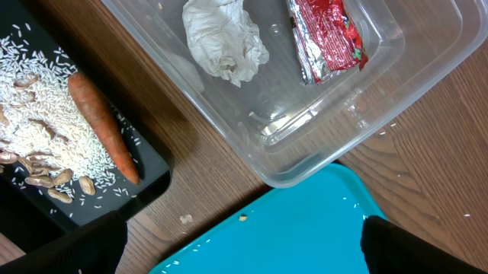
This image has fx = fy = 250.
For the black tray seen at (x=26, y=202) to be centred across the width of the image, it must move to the right.
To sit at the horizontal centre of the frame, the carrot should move right.
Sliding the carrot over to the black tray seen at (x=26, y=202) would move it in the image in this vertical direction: down.
